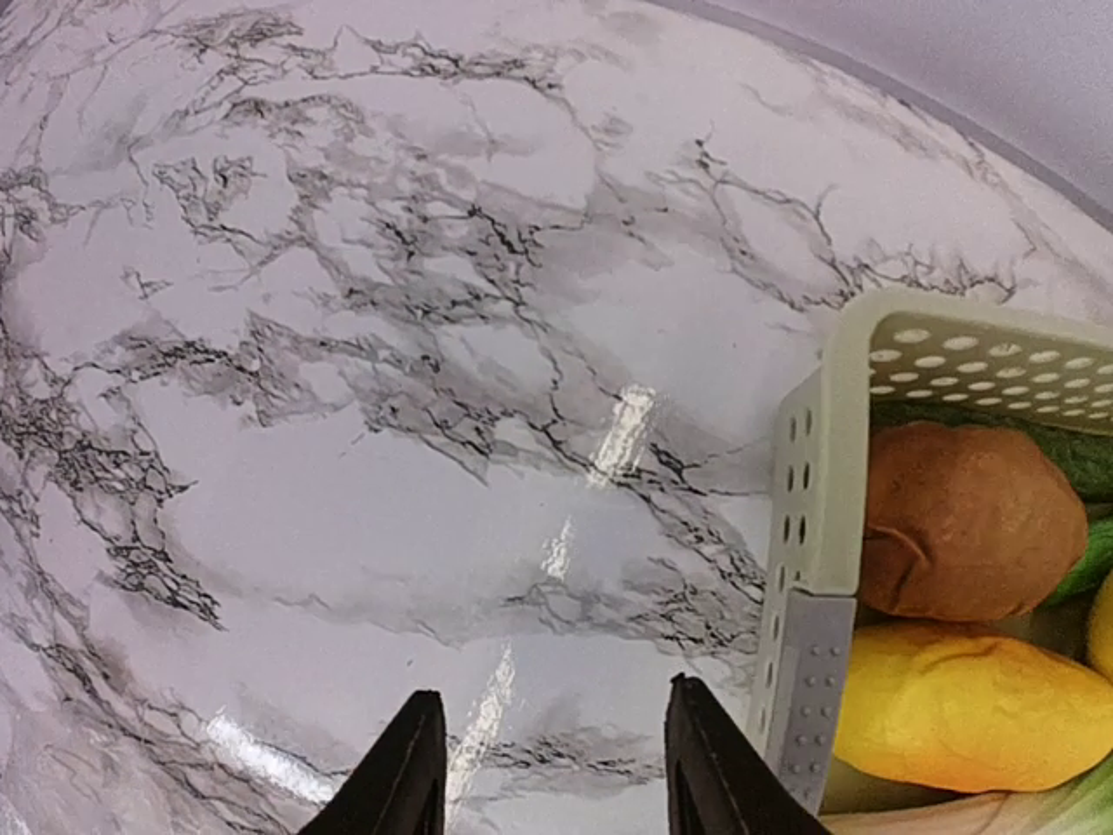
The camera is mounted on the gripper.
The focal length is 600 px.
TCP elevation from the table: 97 mm
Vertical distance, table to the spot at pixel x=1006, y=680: 56 mm
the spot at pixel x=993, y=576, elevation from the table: 70 mm
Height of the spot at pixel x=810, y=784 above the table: 83 mm
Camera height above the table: 198 mm
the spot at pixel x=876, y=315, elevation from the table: 85 mm
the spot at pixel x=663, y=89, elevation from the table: 0 mm
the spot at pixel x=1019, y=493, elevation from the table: 74 mm
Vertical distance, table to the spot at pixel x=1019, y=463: 72 mm
